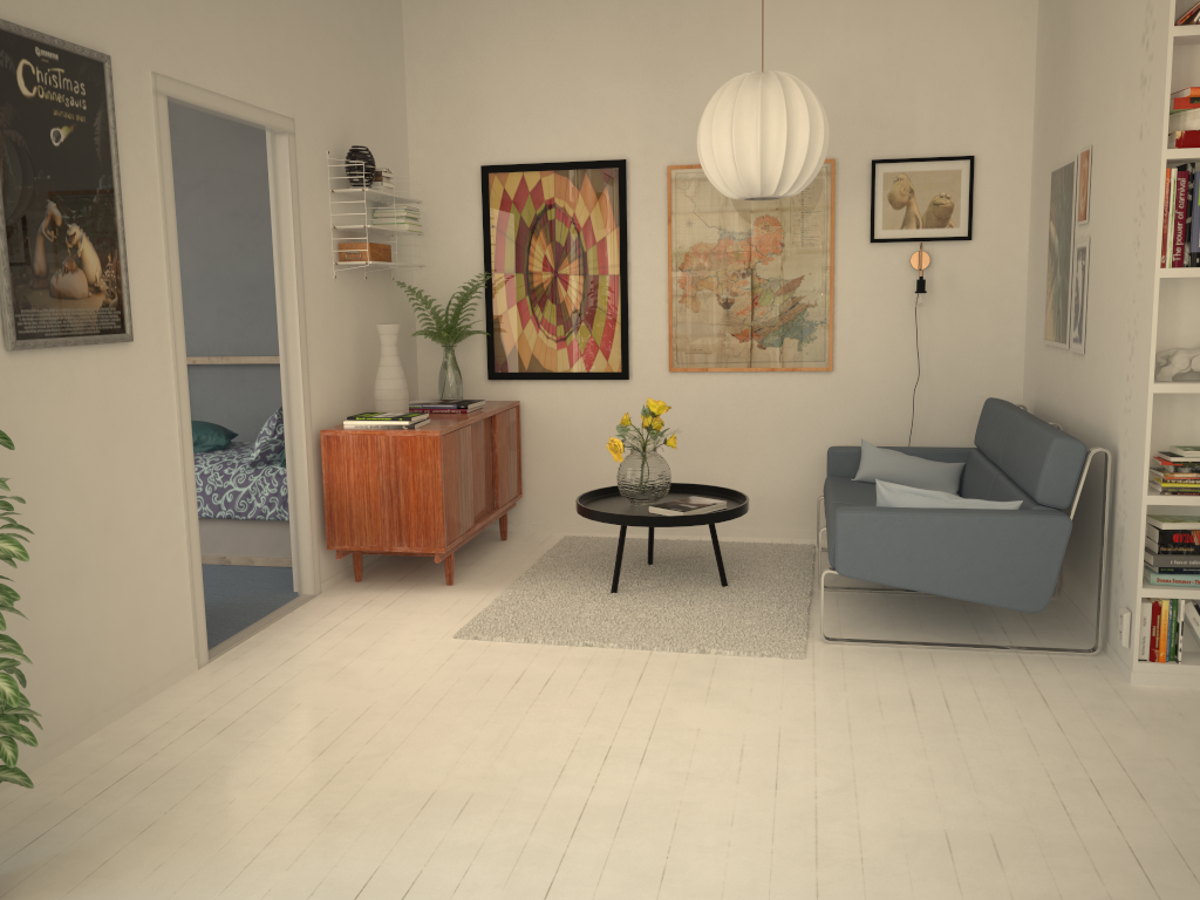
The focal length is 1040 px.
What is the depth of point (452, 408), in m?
5.190
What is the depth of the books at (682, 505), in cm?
449.6
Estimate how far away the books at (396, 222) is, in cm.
519.0
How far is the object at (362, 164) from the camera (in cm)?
471.1
